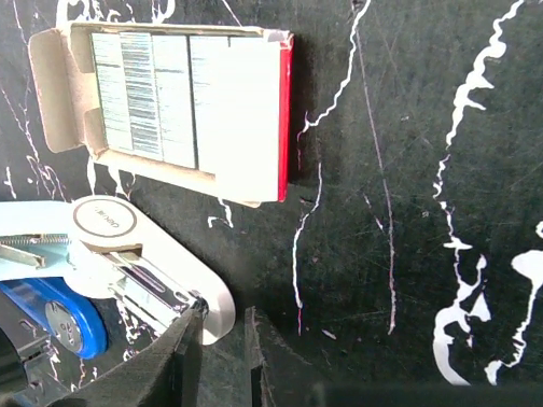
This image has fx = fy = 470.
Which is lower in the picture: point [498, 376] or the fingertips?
Point [498, 376].
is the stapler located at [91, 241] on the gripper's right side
Nope.
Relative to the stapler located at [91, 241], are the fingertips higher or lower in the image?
Lower.
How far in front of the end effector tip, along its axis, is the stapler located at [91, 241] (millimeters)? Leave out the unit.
21
